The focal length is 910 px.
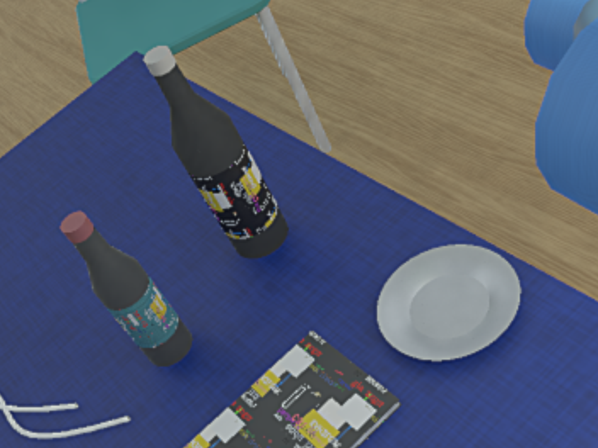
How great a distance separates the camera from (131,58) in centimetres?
162.1

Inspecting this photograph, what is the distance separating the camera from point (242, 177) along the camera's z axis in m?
1.077

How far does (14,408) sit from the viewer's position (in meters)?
1.125

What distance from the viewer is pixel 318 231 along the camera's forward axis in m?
1.154

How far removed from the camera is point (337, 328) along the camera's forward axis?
1.036 m

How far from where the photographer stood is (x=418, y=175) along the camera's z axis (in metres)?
2.103

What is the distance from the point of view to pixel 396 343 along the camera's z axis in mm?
974

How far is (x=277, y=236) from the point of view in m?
1.152

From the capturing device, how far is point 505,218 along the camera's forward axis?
192.3 cm
